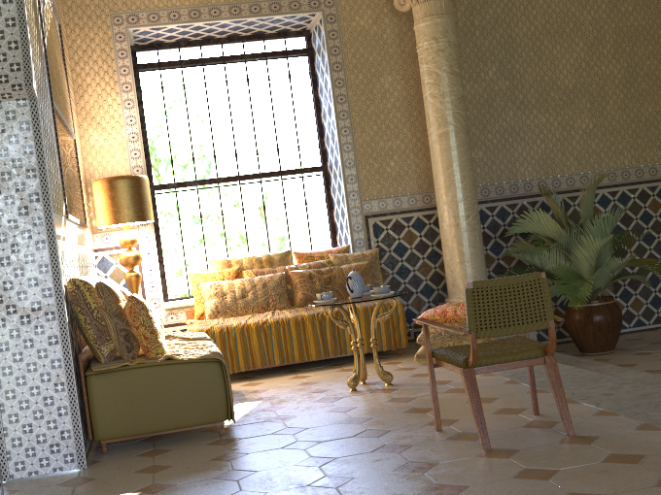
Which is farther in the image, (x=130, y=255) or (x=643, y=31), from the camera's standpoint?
(x=643, y=31)

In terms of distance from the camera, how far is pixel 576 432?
6.39m

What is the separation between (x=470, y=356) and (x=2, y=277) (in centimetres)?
379

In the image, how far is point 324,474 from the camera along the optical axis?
19.8ft

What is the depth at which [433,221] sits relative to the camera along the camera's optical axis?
42.3 ft

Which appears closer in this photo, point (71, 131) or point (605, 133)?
point (71, 131)

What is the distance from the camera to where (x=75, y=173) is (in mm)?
10737

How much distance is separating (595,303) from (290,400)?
4841 mm

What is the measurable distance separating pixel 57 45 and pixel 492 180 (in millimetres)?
6558

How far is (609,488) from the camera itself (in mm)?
5026

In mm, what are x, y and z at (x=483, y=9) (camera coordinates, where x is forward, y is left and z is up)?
(13127, -2289, 3579)

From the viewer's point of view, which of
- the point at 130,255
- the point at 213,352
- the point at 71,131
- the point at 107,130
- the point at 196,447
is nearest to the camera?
the point at 196,447

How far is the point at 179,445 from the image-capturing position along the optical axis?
24.6 ft

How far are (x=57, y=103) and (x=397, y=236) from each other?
555 cm

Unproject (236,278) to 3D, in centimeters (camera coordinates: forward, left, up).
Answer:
(1185, 130, -42)

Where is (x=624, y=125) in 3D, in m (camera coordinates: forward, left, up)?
(13.55, -4.52, 1.87)

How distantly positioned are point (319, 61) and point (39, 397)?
779 cm

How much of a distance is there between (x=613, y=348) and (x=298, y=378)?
4.43 meters

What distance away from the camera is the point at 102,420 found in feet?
24.3

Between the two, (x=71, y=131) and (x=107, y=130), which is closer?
(x=71, y=131)

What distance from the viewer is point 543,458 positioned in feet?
19.0

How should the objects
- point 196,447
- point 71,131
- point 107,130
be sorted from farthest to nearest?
point 107,130
point 71,131
point 196,447

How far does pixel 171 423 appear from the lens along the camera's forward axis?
7.53 metres
